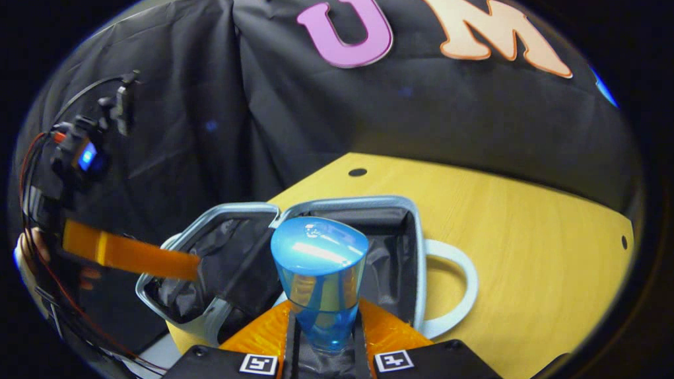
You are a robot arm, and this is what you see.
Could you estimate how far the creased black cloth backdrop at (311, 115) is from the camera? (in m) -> 0.707
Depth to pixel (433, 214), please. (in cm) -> 38.1
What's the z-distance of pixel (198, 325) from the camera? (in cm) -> 15.6
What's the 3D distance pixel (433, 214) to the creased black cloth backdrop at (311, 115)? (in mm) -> 551
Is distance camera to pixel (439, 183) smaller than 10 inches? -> no
